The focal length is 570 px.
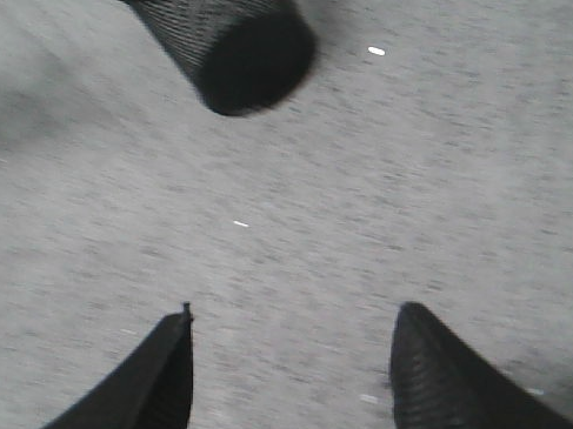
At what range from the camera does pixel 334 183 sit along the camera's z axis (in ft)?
0.967

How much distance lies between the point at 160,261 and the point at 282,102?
11.5cm

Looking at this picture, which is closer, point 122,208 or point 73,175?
point 122,208

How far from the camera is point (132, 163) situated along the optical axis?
14.21 inches

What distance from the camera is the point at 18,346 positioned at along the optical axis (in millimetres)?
325

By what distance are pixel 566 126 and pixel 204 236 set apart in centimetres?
18.6

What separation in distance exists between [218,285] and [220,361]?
3.9 centimetres

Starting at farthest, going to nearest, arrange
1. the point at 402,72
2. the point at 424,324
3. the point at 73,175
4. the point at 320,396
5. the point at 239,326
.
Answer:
1. the point at 73,175
2. the point at 402,72
3. the point at 239,326
4. the point at 320,396
5. the point at 424,324

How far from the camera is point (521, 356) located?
0.733ft

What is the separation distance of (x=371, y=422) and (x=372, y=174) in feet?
0.385

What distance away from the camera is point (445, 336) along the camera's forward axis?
97mm

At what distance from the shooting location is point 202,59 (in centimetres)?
31.3

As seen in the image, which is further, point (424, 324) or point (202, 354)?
point (202, 354)

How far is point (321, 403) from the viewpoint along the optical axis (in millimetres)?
244

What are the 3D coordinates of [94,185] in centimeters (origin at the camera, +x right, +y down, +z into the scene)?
(-12.1, -1.9, 36.5)

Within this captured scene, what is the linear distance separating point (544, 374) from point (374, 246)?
8.8cm

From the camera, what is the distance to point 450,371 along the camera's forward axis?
0.281 ft

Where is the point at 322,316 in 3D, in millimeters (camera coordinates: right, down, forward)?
(17, 46, 263)

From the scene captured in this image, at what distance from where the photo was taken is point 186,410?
10.6 centimetres

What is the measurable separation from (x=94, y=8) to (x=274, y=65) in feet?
0.722

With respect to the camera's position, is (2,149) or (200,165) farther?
(2,149)

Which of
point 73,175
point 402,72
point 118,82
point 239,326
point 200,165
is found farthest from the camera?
point 118,82

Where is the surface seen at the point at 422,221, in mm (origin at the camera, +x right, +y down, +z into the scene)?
(63, 3, 266)
